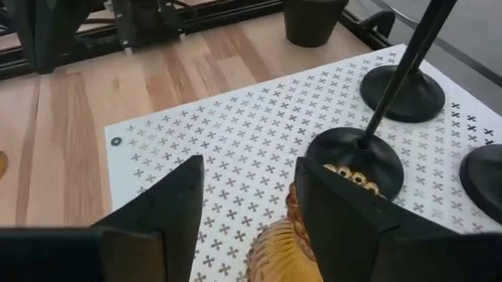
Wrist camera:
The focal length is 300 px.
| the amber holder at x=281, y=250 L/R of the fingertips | Right. |
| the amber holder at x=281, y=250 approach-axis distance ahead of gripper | 19 millimeters. |
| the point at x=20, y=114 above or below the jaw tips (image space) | Above. |
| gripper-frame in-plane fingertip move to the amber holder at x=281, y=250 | 18 millimeters to the right, then 56 millimeters down. |
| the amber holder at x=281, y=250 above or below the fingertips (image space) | Below. |
